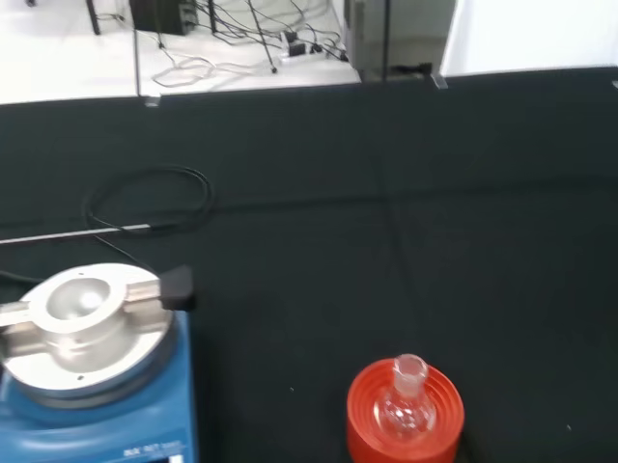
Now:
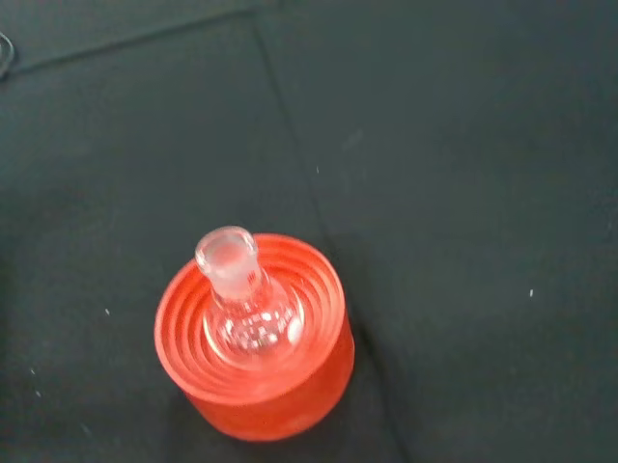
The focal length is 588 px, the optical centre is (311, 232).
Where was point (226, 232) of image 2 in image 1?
[412, 356]
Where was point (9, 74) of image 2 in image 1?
[212, 211]
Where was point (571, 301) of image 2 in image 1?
[593, 441]
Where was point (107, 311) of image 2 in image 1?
[292, 388]
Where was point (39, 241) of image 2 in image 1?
[243, 333]
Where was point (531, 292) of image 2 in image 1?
[568, 431]
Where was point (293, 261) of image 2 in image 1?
[428, 381]
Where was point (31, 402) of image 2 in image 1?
[245, 438]
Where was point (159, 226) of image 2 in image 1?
[323, 338]
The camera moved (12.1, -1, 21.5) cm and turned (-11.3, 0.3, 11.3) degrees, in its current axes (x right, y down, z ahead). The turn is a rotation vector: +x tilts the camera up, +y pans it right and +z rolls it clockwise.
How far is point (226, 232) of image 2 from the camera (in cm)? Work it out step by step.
Match in image 1: (412, 356)
Lens distortion: small
With the camera's turn undone = (412, 356) rotated by (11.3, -0.3, -11.3) degrees = (418, 218)
Parallax in x = 418 − 226 = 192 px
Pixels from centre = 418 − 311 = 107 px
Depth = (focal length × move right − pixels from centre × move ahead) / parallax = (588 × 12.1 − 107 × 21.5) / 192 = (7114.8 − 2300.5) / 192 = 4814.3 / 192 = 25.1 cm
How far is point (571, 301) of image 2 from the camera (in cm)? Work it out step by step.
Match in image 1: (593, 441)
Lens distortion: small
With the camera's turn undone = (593, 441) rotated by (11.3, -0.3, -11.3) degrees = (601, 262)
Parallax in y = 262 − 301 = -39 px
Pixels from centre = 262 − 232 = 30 px
Depth = (focal length × move down − pixels from centre × move ahead) / parallax = (588 × (-1) − 30 × 21.5) / (-39) = (-588 − 645) / (-39) = -1233 / (-39) = 31.6 cm
